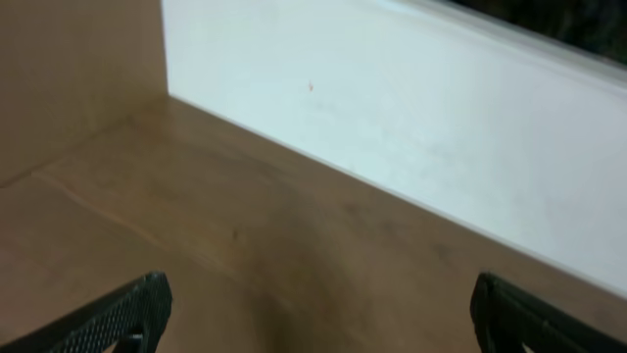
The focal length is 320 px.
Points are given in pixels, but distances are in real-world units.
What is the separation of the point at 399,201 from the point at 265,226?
0.312 metres

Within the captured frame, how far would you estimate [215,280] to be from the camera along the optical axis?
487mm

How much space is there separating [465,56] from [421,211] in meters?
0.334

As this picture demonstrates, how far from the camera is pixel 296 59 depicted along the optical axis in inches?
24.75

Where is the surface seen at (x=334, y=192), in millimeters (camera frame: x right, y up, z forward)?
(42, -34, 688)

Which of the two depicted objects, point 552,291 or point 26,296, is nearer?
point 26,296

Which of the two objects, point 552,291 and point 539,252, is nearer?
point 552,291

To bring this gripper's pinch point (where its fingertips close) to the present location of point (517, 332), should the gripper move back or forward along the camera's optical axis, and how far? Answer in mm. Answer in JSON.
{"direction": "back", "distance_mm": 23}

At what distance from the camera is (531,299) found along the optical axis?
0.075 metres

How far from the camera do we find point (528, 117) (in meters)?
0.541

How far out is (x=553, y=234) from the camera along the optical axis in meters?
0.651

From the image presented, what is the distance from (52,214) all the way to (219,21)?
45.7cm

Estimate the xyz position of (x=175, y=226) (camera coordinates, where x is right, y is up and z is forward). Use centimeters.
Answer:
(-23.5, -8.4, 53.5)

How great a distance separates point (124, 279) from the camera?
0.455m

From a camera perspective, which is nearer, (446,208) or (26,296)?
(26,296)

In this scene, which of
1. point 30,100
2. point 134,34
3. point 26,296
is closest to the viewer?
point 26,296

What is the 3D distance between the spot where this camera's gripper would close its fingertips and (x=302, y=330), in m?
0.418

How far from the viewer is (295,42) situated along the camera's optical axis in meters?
0.610

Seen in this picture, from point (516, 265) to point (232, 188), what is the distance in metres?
0.611

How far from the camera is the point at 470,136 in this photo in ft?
1.951

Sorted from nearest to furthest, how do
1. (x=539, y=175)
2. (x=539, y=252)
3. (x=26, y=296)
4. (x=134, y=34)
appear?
(x=26, y=296) → (x=539, y=175) → (x=134, y=34) → (x=539, y=252)

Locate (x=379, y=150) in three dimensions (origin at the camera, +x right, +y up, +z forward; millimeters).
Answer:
(137, 56, 680)

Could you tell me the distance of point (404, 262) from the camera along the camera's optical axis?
599 millimetres

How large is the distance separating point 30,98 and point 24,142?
76 mm

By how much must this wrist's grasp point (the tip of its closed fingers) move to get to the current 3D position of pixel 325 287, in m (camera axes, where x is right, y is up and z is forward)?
(0.018, -0.149, 0.428)

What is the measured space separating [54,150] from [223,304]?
430 millimetres

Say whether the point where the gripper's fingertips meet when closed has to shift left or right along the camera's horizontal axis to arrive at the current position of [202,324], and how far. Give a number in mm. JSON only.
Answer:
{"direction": "left", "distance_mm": 156}
